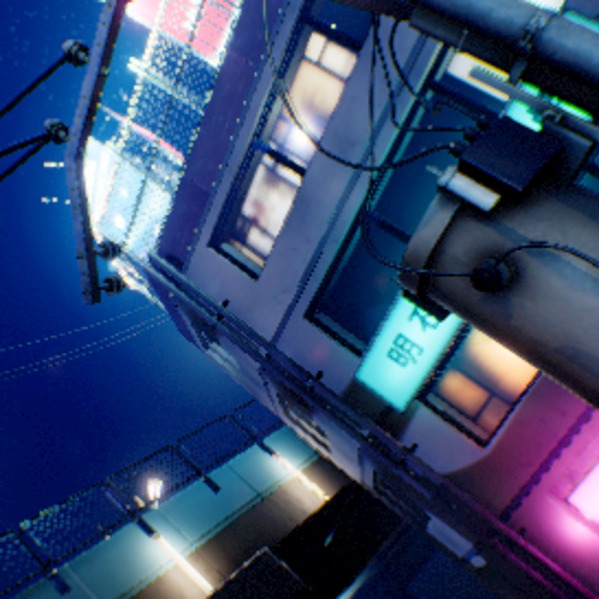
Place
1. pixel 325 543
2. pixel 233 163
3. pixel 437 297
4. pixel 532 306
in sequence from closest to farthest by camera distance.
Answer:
pixel 532 306, pixel 437 297, pixel 233 163, pixel 325 543

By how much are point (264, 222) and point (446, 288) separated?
43.6 ft

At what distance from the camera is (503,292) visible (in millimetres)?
3137

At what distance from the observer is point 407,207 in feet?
47.9

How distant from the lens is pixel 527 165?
303cm

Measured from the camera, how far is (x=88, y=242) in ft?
15.6

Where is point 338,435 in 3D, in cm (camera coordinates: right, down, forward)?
(81, 309, 1583)

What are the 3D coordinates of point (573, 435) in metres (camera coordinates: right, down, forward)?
(4.88, 2.50, 13.11)

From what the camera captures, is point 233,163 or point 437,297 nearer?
point 437,297

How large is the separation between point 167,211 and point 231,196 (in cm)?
207

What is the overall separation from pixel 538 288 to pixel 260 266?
13820mm

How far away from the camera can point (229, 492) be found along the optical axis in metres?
18.1

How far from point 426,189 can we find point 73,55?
10.6 m

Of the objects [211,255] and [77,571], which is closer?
[77,571]

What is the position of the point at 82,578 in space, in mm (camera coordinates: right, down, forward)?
(-4606, 5871, 14215)

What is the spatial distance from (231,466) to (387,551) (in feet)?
51.8

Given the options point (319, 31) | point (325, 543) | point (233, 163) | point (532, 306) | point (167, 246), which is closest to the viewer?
point (532, 306)

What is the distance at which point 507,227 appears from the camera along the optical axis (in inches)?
122

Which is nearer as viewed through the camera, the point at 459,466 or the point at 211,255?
the point at 459,466

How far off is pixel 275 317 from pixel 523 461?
5972 mm

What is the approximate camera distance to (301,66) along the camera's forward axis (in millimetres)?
15140

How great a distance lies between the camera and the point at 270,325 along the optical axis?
1611cm

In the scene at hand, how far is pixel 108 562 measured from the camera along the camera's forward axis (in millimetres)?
14795
